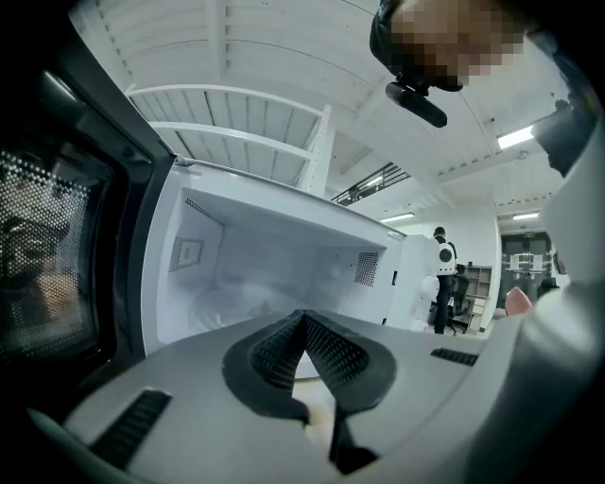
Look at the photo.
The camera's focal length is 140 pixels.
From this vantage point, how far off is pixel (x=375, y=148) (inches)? Depth: 66.8 inches.
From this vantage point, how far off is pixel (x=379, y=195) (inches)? Depth: 140.0 inches.
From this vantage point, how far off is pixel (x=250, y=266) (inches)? Depth: 15.1 inches.
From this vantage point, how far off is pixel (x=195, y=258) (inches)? Depth: 10.2 inches.
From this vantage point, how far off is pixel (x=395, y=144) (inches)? Depth: 68.5 inches.
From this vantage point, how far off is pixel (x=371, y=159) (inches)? Depth: 149.8 inches.
